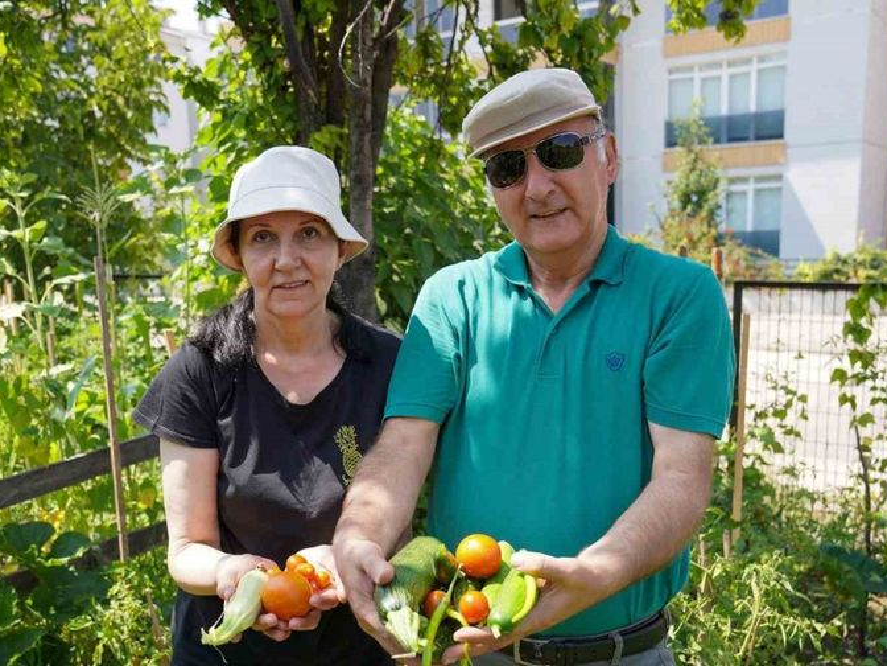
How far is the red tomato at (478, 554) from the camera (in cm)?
153.7
